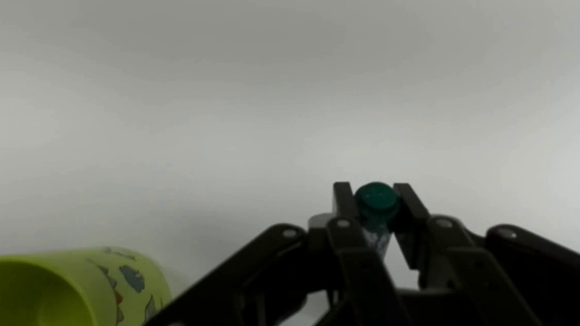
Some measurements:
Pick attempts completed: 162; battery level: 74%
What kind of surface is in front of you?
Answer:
A plain, pale surface
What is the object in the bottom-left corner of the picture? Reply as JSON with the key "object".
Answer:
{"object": "cup"}
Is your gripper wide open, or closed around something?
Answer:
Closed around something
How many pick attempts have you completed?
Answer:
162 pick attempts
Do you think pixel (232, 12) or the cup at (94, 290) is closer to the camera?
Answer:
The cup at (94, 290).
